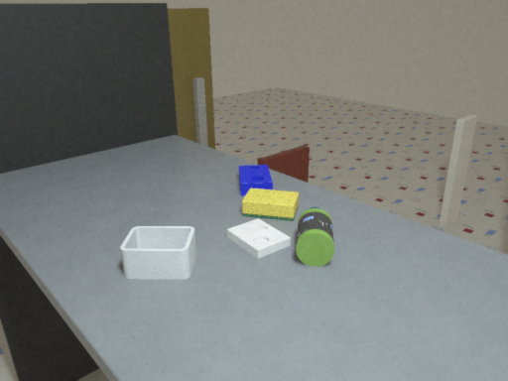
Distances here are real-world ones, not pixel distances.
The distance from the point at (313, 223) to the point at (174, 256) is 24.0 centimeters.
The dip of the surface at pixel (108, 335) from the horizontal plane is 0 deg.
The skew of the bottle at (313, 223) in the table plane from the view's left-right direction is 83 deg.
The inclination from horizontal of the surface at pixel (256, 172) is 1 deg.
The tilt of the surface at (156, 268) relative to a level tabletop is 90 deg.
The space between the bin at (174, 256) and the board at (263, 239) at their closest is 8.0 centimeters.
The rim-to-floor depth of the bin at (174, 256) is 4.7 centimeters.
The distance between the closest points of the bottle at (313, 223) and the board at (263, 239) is 1.5 centimeters.
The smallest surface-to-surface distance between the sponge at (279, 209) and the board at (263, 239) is 3.4 centimeters.
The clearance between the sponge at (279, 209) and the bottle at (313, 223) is 3.8 centimeters.
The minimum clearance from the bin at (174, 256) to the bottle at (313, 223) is 17.4 centimeters.
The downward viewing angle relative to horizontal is 23 deg.
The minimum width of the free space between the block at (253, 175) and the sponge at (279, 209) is 3.9 centimeters.
